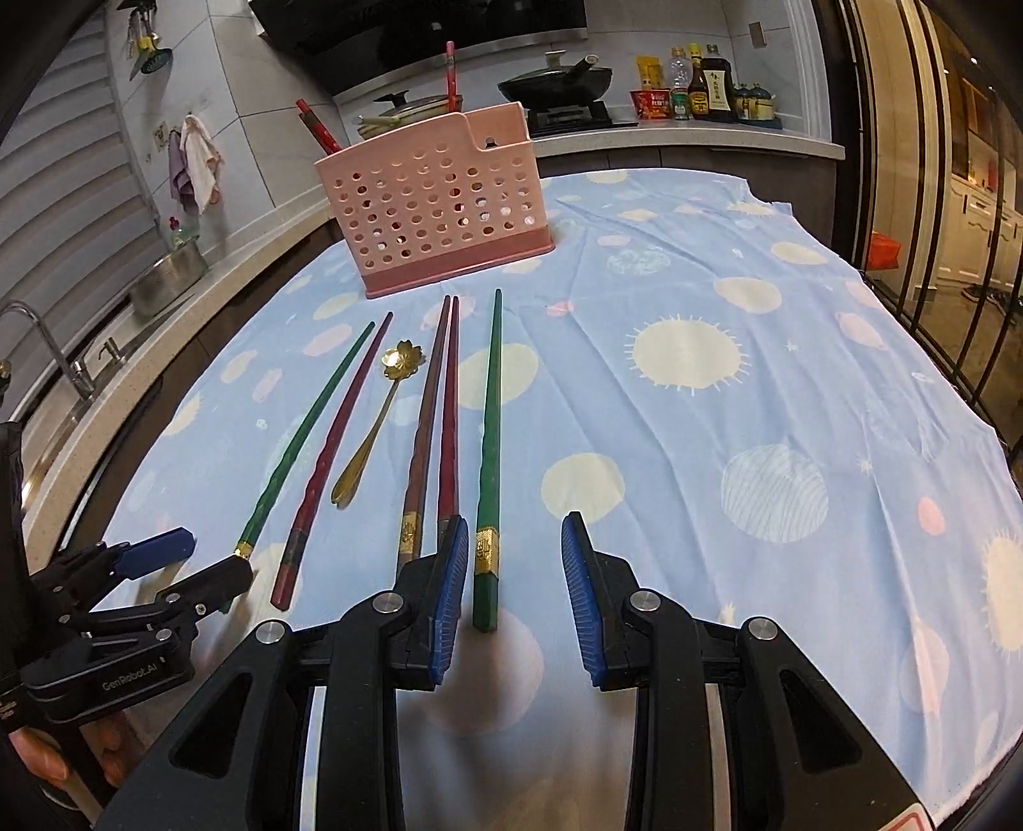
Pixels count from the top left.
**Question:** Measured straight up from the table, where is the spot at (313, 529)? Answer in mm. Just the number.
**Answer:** 0

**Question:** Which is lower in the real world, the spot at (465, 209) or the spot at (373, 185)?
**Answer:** spot at (465, 209)

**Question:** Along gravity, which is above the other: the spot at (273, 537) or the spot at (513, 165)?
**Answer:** spot at (513, 165)

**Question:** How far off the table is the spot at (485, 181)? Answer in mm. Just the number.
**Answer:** 75

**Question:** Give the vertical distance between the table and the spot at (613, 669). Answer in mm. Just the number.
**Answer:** 50

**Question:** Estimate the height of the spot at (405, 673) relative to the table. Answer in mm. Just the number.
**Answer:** 57

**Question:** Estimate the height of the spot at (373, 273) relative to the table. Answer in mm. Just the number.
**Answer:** 22

